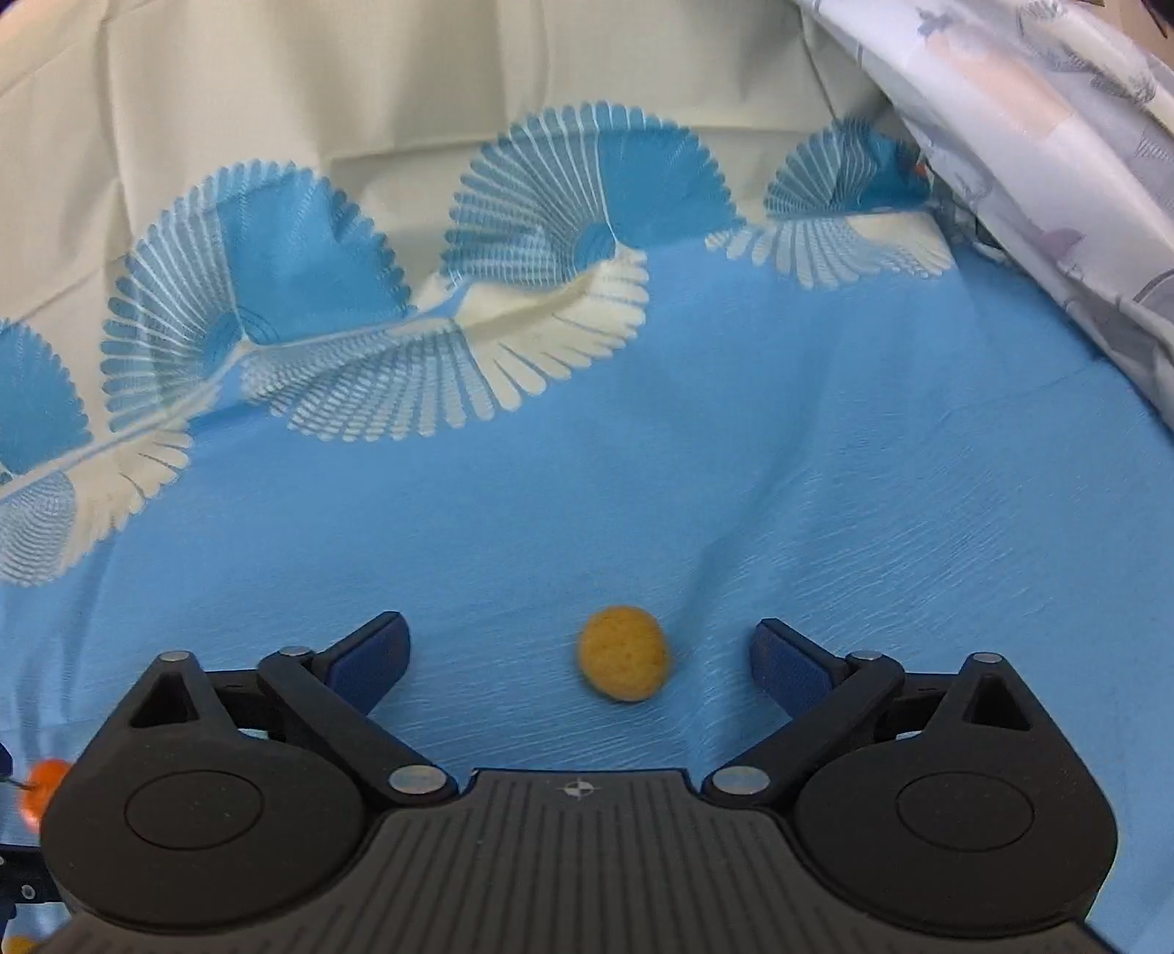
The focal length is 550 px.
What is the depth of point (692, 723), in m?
0.135
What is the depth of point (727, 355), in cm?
25.8
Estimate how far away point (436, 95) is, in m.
0.298
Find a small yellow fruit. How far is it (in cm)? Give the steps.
Location: (625, 660)
Opposite edges: (584, 674), (663, 635)
Span in the image = sqrt((663 - 584)^2 + (674 - 635)^2) = 88 px
Physical span ≈ 2.5 cm
Distance = focal length * physical span / span in the image = 550 * 2.5 / 88 = 15.6 cm
